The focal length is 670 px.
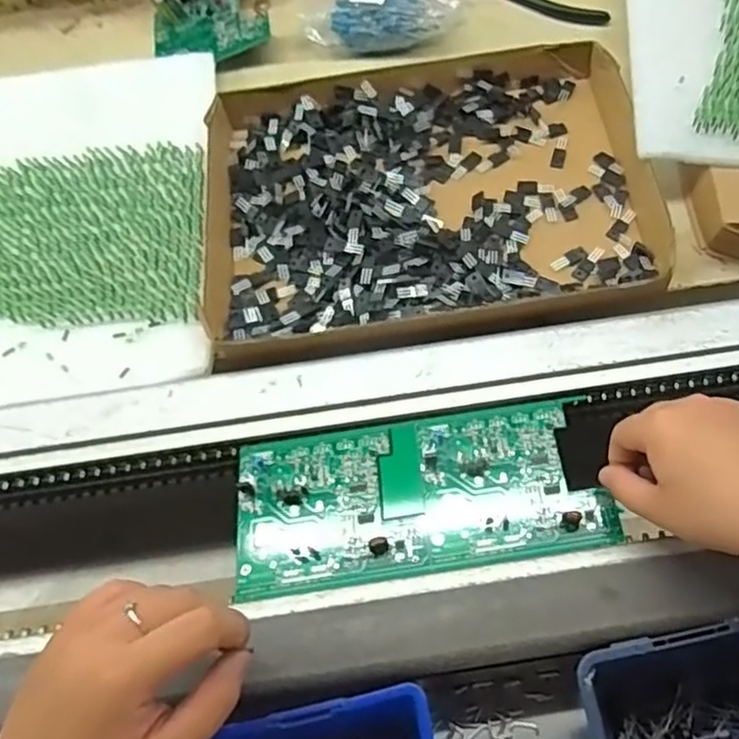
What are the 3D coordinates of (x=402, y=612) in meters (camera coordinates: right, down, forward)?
(0.019, 0.129, 0.354)

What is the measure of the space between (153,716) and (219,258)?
30.0cm

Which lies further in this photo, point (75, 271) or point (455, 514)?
point (75, 271)

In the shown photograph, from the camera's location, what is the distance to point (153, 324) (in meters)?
0.491

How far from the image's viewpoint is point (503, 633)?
1.100ft

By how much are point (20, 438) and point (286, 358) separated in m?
0.170

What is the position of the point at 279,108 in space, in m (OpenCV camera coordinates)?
(-0.068, -0.209, 0.559)

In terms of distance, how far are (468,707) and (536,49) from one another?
0.478 metres

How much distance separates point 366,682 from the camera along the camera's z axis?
341 millimetres

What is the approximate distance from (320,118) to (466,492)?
32.5cm

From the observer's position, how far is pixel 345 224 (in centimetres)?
48.9

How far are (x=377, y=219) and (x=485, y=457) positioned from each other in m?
0.190

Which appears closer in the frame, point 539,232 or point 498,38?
point 539,232

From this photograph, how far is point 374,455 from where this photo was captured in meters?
0.414

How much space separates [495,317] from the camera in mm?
429

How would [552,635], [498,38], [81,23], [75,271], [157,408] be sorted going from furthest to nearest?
[81,23]
[498,38]
[75,271]
[157,408]
[552,635]

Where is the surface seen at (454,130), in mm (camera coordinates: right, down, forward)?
(70, -188, 528)

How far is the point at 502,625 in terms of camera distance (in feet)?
1.106

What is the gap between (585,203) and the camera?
480mm

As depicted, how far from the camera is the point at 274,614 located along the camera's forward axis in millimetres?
367

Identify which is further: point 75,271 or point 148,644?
point 75,271

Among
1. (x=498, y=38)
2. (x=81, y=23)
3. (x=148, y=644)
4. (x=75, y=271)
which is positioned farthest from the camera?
(x=81, y=23)

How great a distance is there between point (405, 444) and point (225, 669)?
0.164m
